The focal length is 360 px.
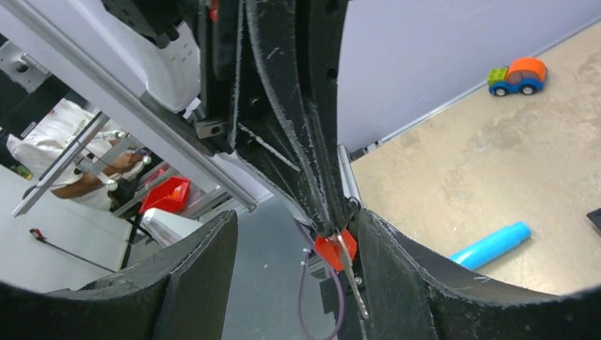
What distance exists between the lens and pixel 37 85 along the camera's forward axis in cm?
98.6

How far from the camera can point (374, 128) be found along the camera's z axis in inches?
35.10

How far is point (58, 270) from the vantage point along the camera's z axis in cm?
241.8

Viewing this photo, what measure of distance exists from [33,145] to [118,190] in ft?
1.231

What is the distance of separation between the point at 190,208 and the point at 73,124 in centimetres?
90.4

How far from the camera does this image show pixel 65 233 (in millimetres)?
2623

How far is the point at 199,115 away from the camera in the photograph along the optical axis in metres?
0.210

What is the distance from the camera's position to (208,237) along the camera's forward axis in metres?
0.107

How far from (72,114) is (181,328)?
201.5cm

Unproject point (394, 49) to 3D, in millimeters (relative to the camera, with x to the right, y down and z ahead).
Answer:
(202, -259, 764)

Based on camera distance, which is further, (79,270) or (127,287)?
(79,270)

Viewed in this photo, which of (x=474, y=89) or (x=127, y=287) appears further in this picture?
(x=474, y=89)

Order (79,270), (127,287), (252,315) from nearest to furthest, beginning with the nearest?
1. (127,287)
2. (252,315)
3. (79,270)

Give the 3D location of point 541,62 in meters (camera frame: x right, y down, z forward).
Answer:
(0.459, -0.204, 0.672)

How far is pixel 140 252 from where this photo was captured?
2.947 m

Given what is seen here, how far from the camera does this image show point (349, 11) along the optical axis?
70.7cm

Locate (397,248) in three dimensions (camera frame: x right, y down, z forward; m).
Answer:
(0.027, 0.022, 0.098)

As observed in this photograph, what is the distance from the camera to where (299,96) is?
17.2cm

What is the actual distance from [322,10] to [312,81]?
32 mm

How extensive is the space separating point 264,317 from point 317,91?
64.9 cm

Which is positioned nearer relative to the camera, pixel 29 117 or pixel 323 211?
pixel 323 211

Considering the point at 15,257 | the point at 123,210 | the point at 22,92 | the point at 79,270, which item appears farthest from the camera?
the point at 79,270

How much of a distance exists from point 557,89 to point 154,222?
2.939ft
